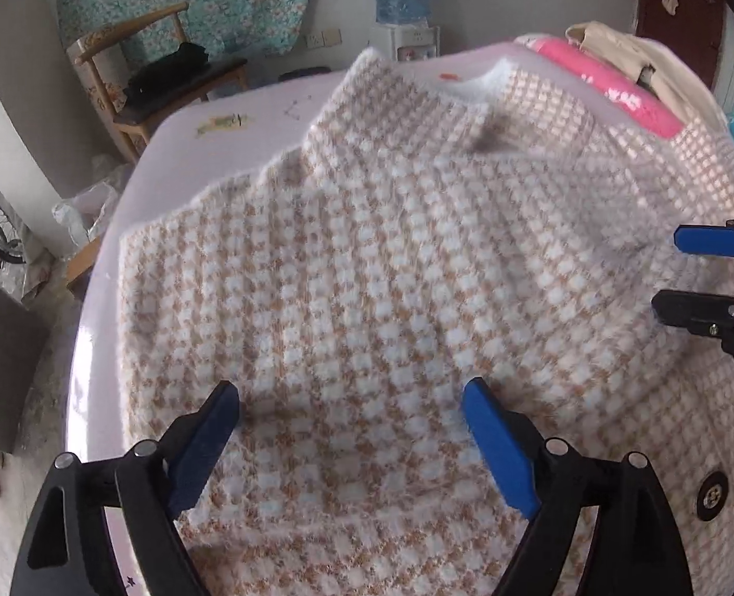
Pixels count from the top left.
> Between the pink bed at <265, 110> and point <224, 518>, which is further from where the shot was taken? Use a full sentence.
Of point <224, 518> and the pink bed at <265, 110>, the more distant from the viewpoint is the pink bed at <265, 110>.
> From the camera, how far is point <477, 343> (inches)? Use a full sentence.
Seen from the camera, point <477, 343> lies at a depth of 4.9 in.
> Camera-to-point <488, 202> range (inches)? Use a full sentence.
As far as I can tell, point <488, 202> is 6.0 in from the camera.
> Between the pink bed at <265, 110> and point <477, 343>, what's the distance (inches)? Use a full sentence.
From the pink bed at <265, 110> to point <477, 343> it is 12.6 in.
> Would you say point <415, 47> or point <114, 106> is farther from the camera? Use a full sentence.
Of point <415, 47> and point <114, 106>, the camera is farther from point <415, 47>.
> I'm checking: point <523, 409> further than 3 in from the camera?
Yes
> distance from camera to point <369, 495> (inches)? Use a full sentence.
From the viewpoint of this photo, point <369, 495> is 3.9 in away.
